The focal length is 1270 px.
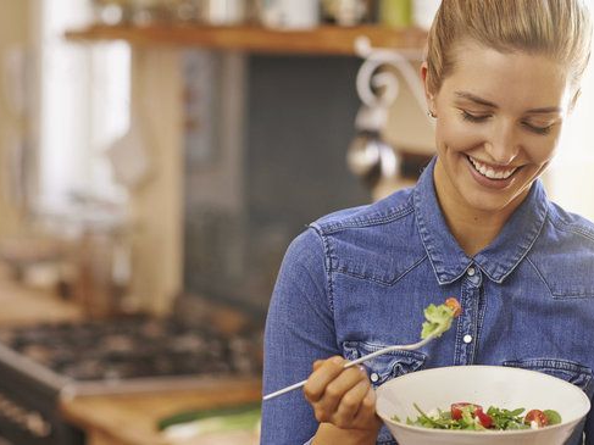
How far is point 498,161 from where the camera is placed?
3.90 ft

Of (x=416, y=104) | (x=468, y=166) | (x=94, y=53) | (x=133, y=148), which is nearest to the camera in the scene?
(x=468, y=166)

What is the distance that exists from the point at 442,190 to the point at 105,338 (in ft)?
8.25

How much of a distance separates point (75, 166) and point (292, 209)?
2.16m

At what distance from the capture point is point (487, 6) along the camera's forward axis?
3.91ft

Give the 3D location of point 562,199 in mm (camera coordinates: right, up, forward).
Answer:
(497, 43, 2360)

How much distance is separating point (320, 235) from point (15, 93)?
4.40m

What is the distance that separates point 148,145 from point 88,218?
1.26 feet

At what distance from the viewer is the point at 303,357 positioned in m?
1.29

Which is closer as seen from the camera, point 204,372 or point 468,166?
point 468,166

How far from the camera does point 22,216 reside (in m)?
5.57

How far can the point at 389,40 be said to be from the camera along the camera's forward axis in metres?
2.43

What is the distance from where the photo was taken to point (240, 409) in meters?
2.90

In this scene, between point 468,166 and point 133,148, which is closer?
point 468,166

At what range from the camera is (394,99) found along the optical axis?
2797 millimetres

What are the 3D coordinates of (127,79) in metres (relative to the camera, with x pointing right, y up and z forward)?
(-0.64, 0.54, 4.82)

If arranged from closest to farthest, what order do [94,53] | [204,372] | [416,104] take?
[416,104]
[204,372]
[94,53]

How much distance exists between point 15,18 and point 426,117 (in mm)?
3310

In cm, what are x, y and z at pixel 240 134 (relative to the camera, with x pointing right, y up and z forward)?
(-16, 25, 369)

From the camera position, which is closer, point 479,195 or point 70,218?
point 479,195

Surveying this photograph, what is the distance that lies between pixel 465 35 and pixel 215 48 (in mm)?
2610

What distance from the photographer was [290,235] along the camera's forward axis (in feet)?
11.6

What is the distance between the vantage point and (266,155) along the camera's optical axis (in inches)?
142
